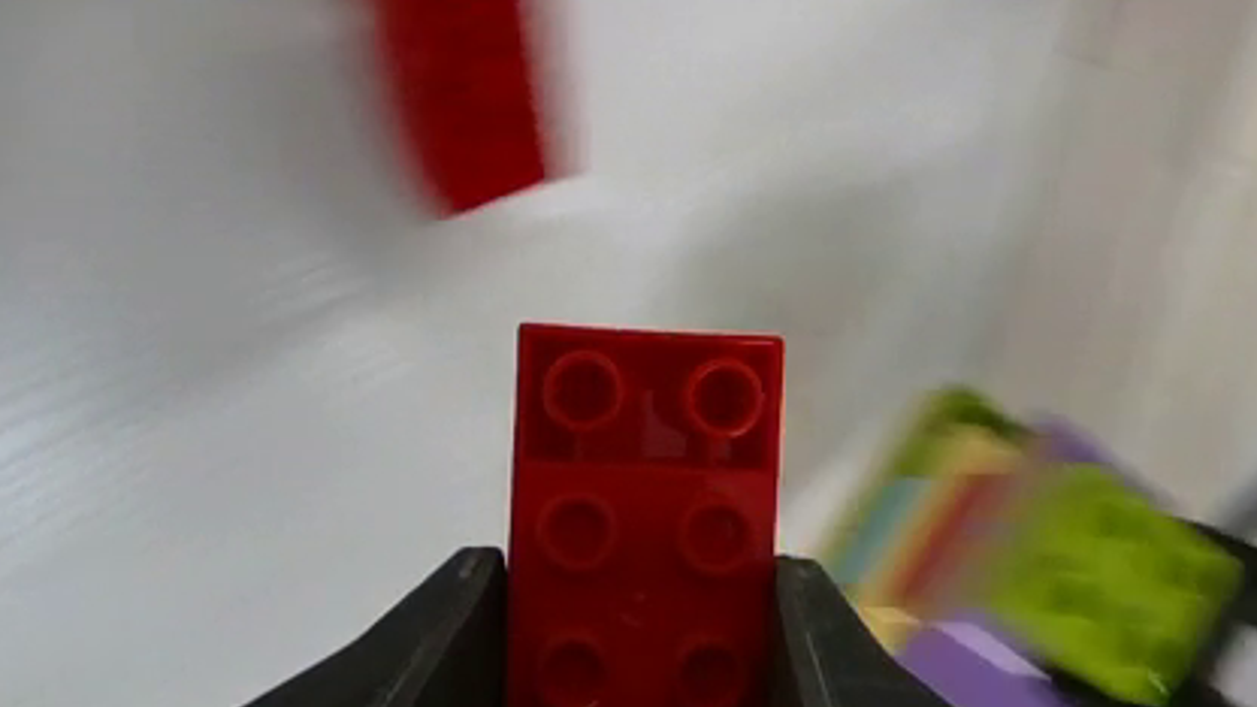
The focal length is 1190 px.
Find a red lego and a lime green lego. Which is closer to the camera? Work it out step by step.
Red lego: at (648, 430), depth ≈ 13.6 cm
Lime green lego: at (1104, 581), depth ≈ 20.8 cm
Depths: 13.6 < 20.8
Closer to the camera: red lego
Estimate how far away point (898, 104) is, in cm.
33.6
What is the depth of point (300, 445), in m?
0.265
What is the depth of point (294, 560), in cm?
27.7
